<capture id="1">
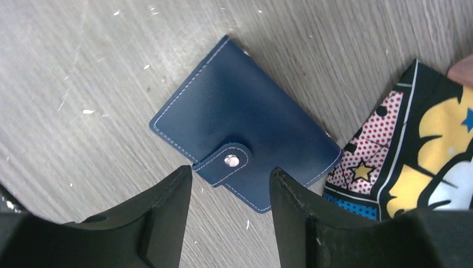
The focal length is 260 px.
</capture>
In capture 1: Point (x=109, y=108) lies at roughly 18.0 centimetres from the camera.
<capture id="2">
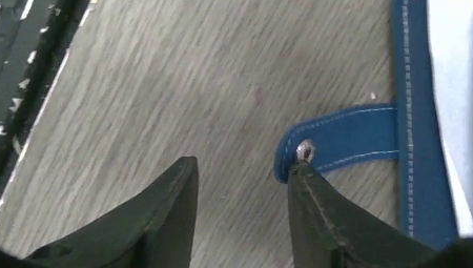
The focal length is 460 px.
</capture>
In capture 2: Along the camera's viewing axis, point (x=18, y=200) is 18.3 centimetres out.
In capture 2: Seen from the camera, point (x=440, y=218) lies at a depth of 17.9 centimetres.
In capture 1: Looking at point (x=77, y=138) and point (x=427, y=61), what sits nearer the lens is point (x=427, y=61).
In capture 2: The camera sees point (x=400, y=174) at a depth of 17.5 centimetres.
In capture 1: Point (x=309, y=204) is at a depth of 8.7 centimetres.
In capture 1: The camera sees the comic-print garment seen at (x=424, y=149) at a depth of 14.7 centimetres.
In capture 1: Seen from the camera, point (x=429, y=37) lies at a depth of 14.6 centimetres.
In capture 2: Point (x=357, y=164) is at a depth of 17.7 centimetres.
